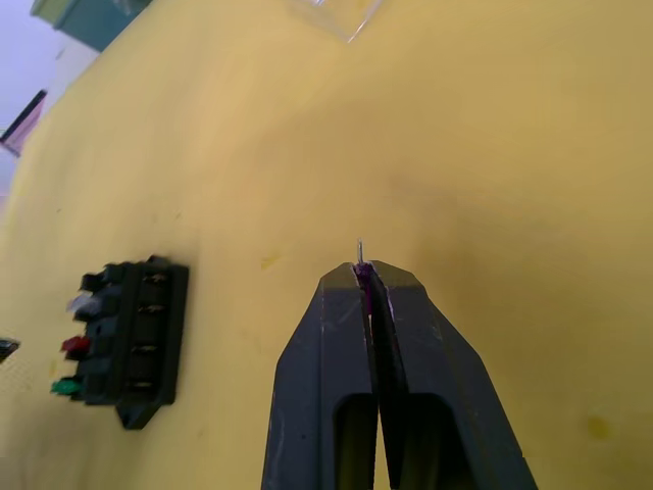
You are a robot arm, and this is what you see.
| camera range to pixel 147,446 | 0.174m |
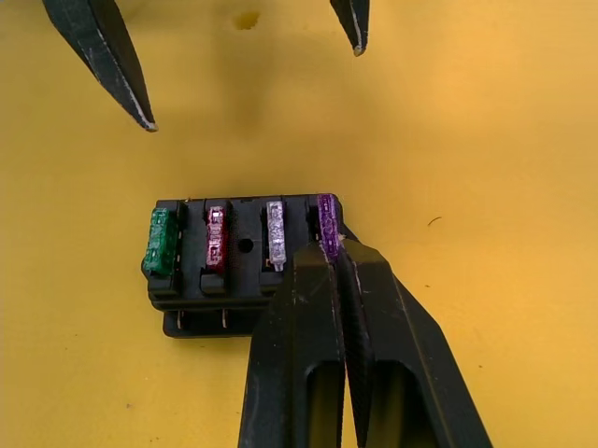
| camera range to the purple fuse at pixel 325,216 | 0.110m |
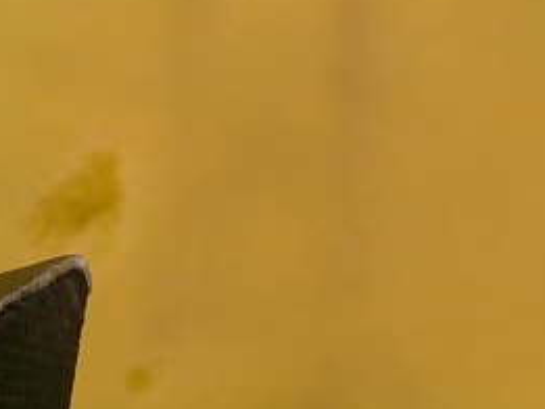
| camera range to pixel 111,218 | 0.141m |
